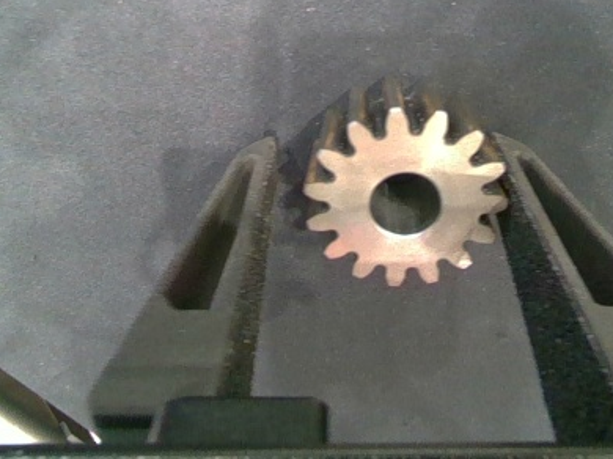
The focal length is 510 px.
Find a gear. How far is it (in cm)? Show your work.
Location: (404, 165)
Endpoints: (313, 155), (484, 218)
Apparent size = √((484 - 313)² + (218 - 155)²) = 182 px
Physical size ≈ 3.9 cm
Distance from the camera = focal length × physical size / apparent size = 510 × 3.9 / 182 = 10.9 cm
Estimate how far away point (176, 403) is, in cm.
6.2
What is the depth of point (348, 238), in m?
0.115
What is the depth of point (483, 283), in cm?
14.2
